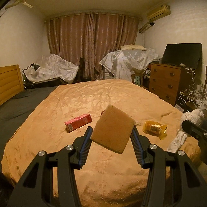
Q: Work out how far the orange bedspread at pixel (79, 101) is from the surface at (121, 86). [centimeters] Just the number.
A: 58
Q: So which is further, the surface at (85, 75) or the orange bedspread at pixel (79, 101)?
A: surface at (85, 75)
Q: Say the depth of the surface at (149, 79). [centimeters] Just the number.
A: 183
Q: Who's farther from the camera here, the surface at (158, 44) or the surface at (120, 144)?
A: surface at (158, 44)
